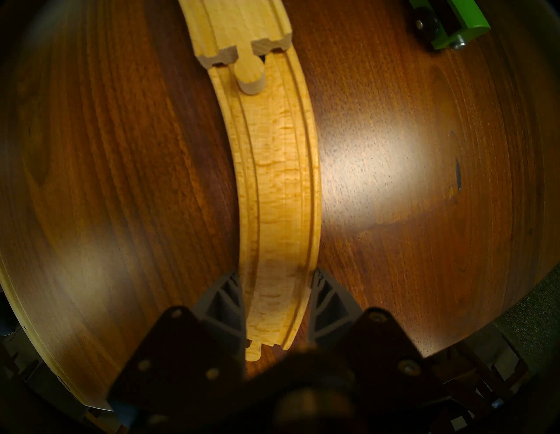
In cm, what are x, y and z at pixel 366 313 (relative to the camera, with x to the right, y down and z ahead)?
(3.2, 3.5, 7.2)

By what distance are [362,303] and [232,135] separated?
12.1 cm

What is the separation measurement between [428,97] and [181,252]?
162 millimetres

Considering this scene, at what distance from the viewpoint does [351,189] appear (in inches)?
4.41

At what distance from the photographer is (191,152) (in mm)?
107

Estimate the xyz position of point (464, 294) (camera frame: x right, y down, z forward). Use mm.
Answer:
(133, 56, 128)

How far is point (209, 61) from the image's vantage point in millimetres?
82

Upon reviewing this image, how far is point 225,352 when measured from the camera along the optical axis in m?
0.059

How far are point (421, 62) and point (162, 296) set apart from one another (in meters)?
0.203

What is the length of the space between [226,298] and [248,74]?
0.092 meters

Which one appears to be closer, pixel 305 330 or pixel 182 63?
pixel 182 63

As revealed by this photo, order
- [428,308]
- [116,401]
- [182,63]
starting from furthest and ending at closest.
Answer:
[428,308] → [182,63] → [116,401]

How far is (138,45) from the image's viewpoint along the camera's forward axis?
0.094m

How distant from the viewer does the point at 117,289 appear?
4.90 inches

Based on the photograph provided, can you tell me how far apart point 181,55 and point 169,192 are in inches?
2.83

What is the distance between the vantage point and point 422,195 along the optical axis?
0.113 meters

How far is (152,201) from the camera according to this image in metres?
0.112

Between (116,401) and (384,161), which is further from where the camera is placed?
(384,161)

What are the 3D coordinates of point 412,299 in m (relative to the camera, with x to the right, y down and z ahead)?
(0.088, 0.055, 0.127)

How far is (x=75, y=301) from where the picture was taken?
0.418ft

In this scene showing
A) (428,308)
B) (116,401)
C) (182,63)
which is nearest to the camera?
(116,401)

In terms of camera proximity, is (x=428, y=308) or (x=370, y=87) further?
(x=428, y=308)
